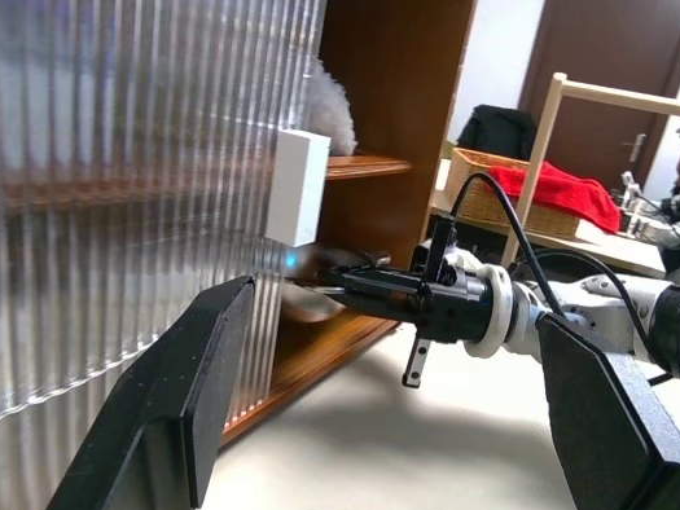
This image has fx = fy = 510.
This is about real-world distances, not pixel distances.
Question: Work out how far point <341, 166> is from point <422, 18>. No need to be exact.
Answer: 18 cm.

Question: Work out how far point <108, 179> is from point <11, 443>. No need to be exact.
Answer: 11 cm.

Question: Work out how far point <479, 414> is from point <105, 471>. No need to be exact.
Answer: 38 cm.

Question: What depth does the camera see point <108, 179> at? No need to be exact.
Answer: 20 cm.

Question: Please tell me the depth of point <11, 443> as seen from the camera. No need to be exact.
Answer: 19 cm.

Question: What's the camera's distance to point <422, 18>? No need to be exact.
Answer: 45 cm.

